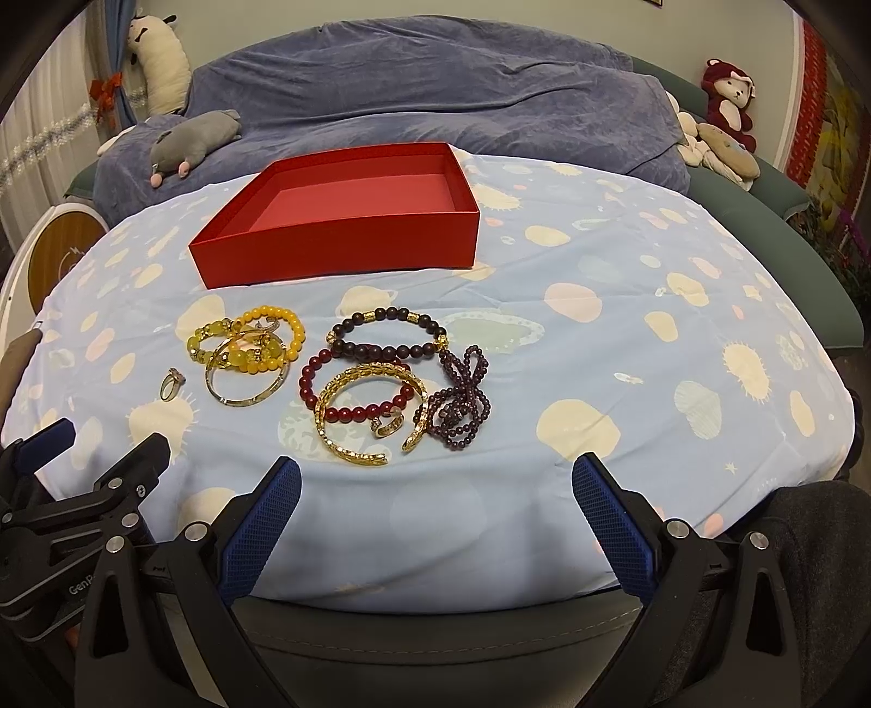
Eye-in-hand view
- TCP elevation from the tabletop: 3.0 cm
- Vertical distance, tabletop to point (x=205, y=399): 0.0 cm
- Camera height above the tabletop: 15.4 cm
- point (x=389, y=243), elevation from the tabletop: 2.6 cm
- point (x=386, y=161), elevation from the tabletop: 2.4 cm
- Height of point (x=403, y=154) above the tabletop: 3.2 cm
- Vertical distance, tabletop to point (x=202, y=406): 0.0 cm
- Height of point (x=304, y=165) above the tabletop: 3.3 cm
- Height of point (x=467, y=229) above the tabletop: 3.5 cm
